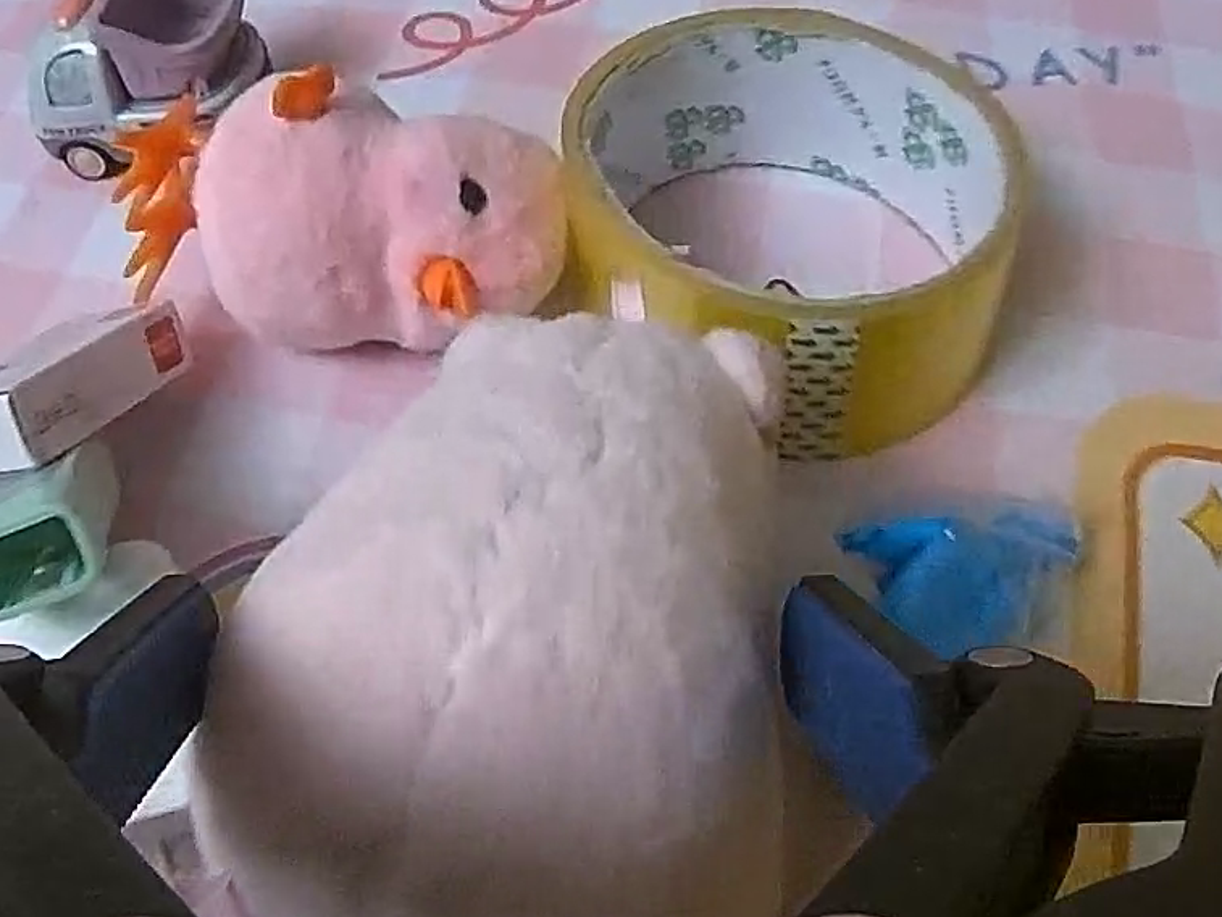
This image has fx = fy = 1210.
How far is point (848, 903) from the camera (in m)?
0.061
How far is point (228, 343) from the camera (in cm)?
25.8
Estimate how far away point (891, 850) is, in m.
0.066
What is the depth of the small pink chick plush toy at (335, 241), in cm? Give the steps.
Physical span ≈ 5.1 cm
Endpoints: (301, 349), (379, 104)
Span in pixels = √((379 − 301)² + (349 − 104)²) = 257 px
Depth = focal length × physical span / span in pixels = 1210 × 5.1 / 257 = 24.0 cm
